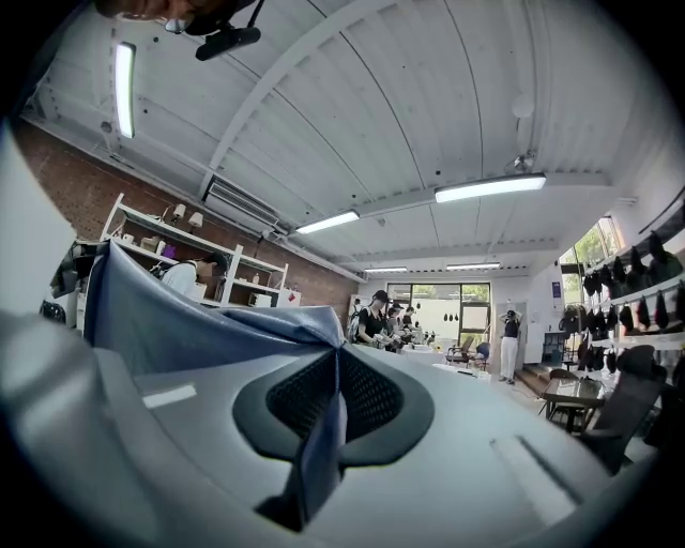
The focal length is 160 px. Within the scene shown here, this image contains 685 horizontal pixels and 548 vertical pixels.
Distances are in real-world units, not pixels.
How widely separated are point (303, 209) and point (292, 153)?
115.4 centimetres

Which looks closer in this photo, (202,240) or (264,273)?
(202,240)

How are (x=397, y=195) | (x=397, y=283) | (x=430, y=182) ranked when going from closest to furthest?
(x=430, y=182)
(x=397, y=195)
(x=397, y=283)

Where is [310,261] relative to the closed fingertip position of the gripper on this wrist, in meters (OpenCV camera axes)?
(-0.884, -0.252, 4.499)

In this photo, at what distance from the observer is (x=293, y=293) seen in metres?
3.311

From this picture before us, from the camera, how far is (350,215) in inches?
83.28

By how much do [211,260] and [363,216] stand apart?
1.966 meters

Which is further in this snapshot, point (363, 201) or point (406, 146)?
point (363, 201)

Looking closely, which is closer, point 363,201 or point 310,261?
point 363,201

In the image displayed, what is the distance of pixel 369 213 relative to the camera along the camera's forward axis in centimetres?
224.4

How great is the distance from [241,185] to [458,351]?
18.932 ft

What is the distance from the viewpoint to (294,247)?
11.893 ft

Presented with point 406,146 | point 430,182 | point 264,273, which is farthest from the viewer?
point 264,273

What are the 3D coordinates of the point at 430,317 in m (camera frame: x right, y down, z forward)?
(2.825, 1.551, 4.629)

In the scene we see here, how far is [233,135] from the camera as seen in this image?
1.156 m

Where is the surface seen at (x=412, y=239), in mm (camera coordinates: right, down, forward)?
(1483, -615, 3191)

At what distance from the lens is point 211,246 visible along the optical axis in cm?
210.8

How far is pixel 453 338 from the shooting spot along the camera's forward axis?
13.495 ft

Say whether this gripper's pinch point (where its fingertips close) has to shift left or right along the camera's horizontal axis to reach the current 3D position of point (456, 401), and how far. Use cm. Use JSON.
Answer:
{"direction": "right", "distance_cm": 6.7}

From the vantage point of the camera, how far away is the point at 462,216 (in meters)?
2.173

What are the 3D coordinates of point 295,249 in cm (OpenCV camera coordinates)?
(-110.3, -45.0, 379.2)

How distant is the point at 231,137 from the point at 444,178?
2410 millimetres

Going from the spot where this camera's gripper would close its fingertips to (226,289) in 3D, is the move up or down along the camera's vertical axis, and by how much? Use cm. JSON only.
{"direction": "down", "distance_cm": 27.5}

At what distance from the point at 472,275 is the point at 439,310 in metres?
1.523

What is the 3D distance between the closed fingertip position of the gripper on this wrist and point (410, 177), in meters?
2.169

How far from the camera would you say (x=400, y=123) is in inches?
44.52

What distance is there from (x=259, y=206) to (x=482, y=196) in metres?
3.426
